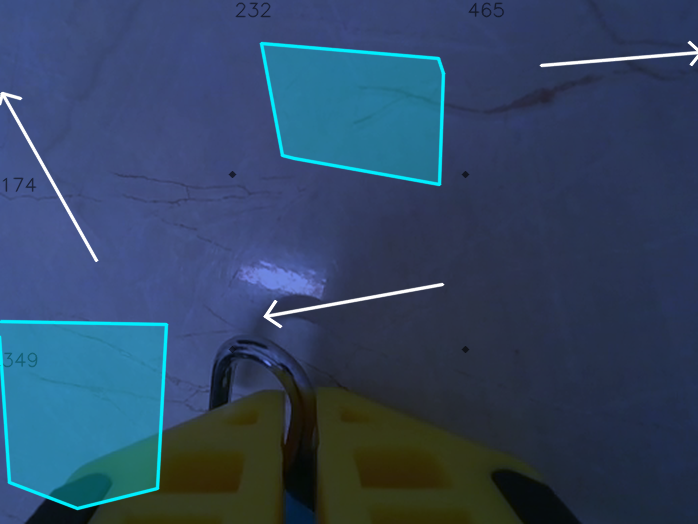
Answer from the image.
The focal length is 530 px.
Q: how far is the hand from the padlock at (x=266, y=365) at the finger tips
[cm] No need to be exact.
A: 1 cm.
